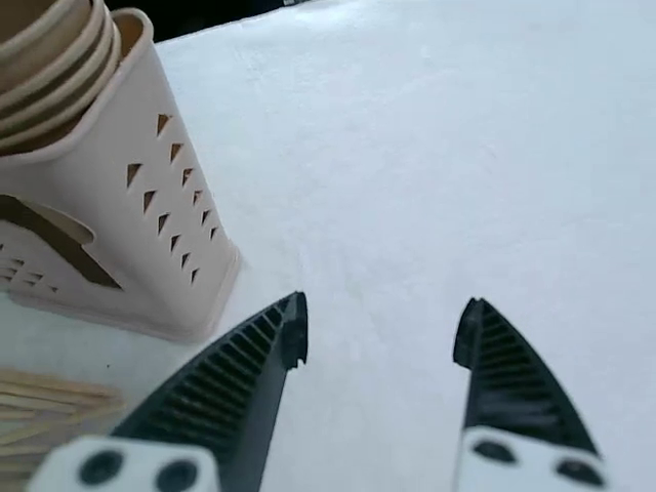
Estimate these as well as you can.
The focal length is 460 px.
(1) Please compare pixel (44, 385) and pixel (565, 80) and say which is nearer to the camera.
A. pixel (44, 385)
B. pixel (565, 80)
Solution: A
(2) In this picture, how far from the camera is pixel (270, 178)?
A. 0.704 m
B. 0.238 m
C. 0.491 m
D. 0.342 m
Solution: D
(3) what is distance of pixel (223, 352) to the camera
A. 0.058 m
B. 0.106 m
Solution: B
